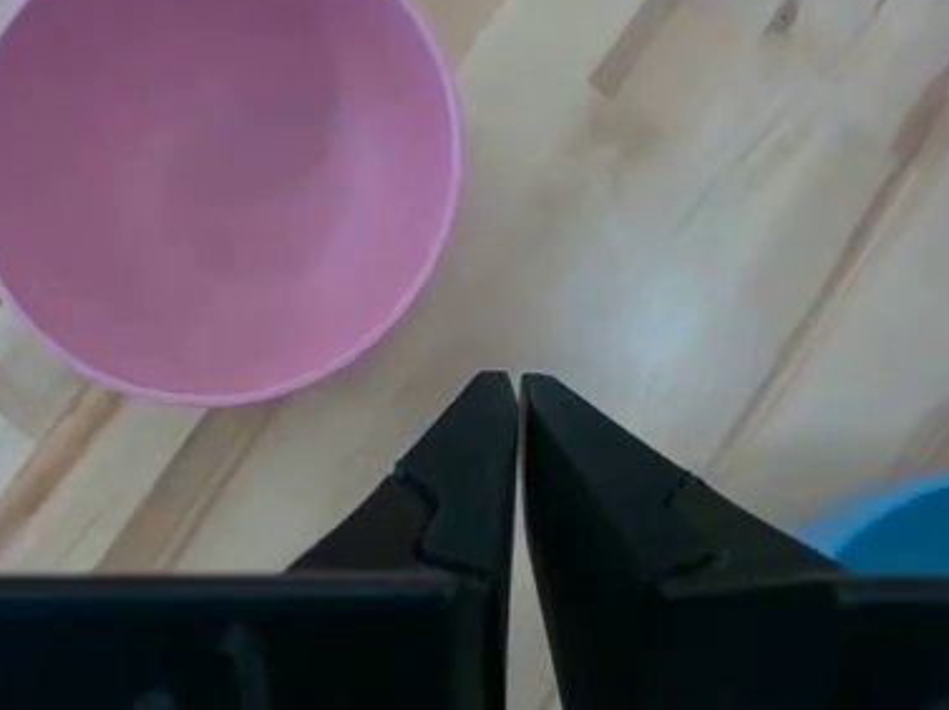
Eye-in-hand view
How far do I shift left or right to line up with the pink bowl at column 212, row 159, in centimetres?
left: 9.6 cm
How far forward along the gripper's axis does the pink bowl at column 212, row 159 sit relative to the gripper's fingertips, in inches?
approx. 7.9 in
